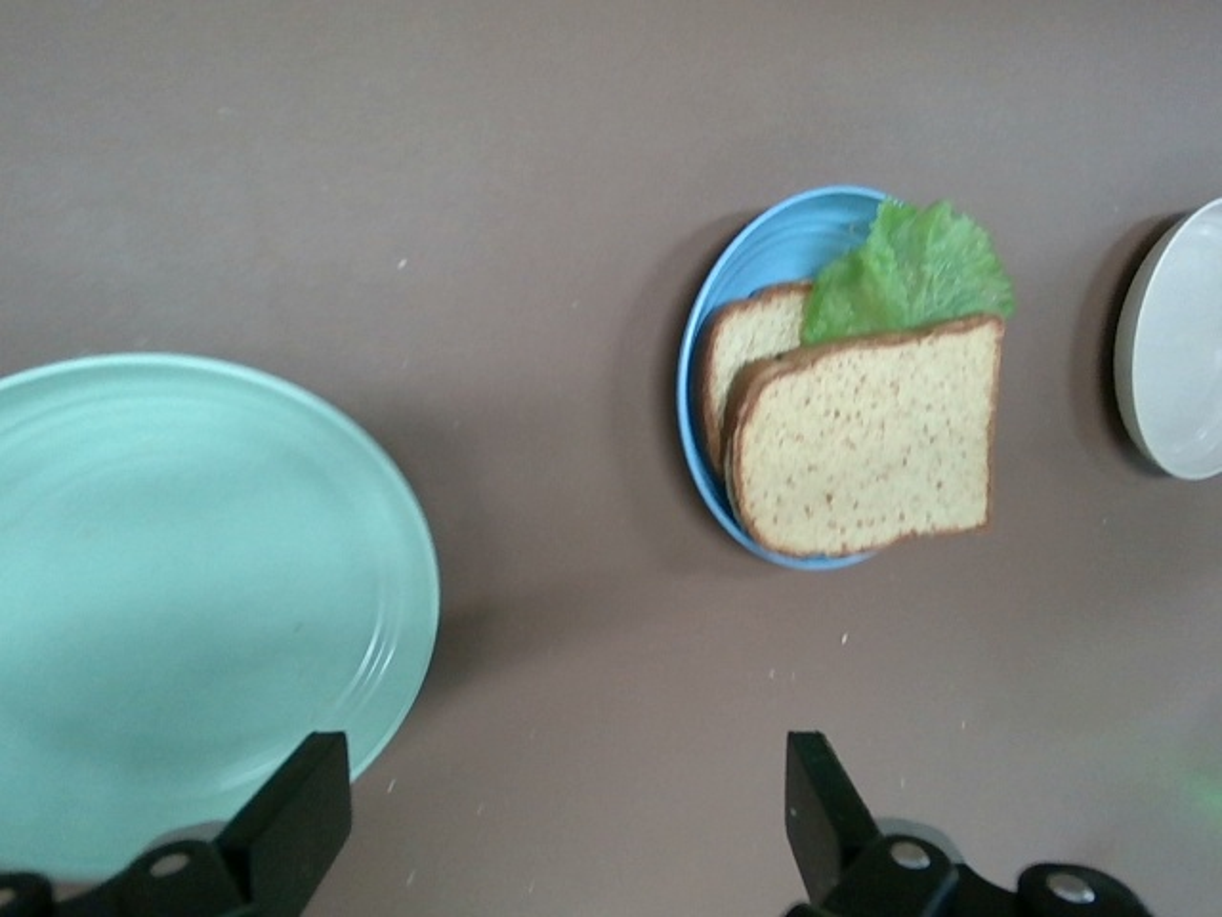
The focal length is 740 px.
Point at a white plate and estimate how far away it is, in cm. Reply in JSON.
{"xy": [1175, 373], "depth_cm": 53.7}
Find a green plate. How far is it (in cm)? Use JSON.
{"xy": [170, 602], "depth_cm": 29.0}
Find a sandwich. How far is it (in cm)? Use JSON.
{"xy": [869, 440], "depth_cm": 36.4}
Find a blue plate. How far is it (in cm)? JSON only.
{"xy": [774, 253], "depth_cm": 37.6}
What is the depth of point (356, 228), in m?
0.300
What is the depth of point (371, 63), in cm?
29.3
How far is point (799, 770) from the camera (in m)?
0.136
